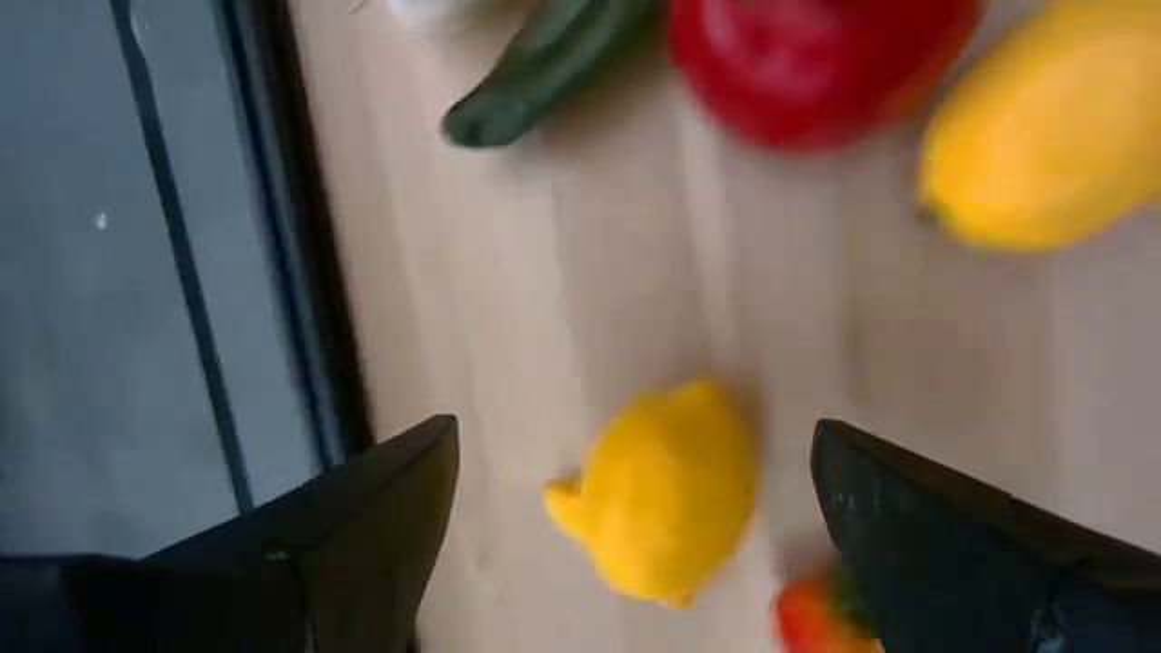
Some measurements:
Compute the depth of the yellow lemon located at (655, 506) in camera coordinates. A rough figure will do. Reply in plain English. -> The z-distance from the camera to the yellow lemon located at (655, 506) is 6 in.
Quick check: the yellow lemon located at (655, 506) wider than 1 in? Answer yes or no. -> Yes
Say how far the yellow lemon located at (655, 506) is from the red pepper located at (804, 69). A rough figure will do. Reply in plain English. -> The straight-line distance between the yellow lemon located at (655, 506) and the red pepper located at (804, 69) is 5 in.
